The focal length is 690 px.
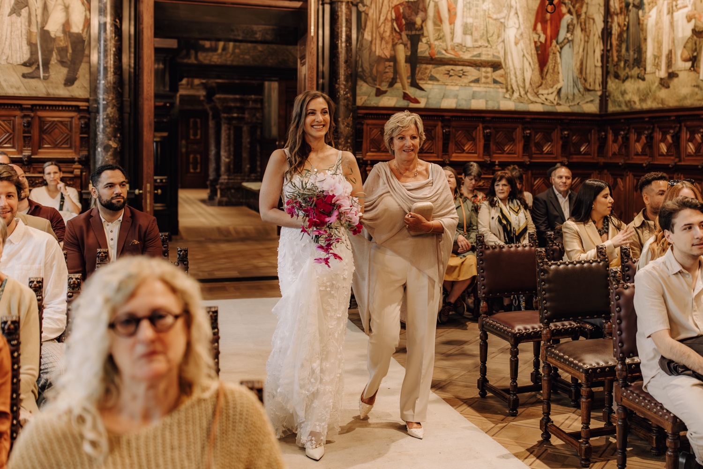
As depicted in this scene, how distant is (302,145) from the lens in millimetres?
3840

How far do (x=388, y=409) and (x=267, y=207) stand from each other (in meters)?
1.54

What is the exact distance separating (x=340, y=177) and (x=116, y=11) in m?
5.45

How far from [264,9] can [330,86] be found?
1237 millimetres

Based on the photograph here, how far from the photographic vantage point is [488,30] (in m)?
9.55

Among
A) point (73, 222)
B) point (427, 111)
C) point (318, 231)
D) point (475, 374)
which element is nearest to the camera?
point (318, 231)

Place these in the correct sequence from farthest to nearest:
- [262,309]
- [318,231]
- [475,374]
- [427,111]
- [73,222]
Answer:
[427,111]
[262,309]
[475,374]
[73,222]
[318,231]

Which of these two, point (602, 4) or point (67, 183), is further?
point (602, 4)

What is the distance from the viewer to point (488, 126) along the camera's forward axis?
9648 mm

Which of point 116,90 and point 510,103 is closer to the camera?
point 116,90

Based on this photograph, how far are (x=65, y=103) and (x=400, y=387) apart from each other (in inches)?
225

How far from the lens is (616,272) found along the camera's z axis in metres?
3.50

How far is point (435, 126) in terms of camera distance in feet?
31.1

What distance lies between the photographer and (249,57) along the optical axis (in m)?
14.0

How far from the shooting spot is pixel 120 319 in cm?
143

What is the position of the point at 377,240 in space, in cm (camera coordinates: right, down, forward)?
(15, 3, 395)

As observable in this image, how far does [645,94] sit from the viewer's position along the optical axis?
9305 mm

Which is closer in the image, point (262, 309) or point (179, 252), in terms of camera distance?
point (179, 252)

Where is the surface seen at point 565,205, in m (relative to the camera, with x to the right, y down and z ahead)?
(2.30, -0.31, 7.44)

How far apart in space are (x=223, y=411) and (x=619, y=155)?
9386 mm

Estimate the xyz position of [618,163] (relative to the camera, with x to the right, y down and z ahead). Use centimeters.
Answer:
(379, -101, 982)

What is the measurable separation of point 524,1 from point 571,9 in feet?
2.35

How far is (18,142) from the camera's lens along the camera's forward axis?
8.20 metres
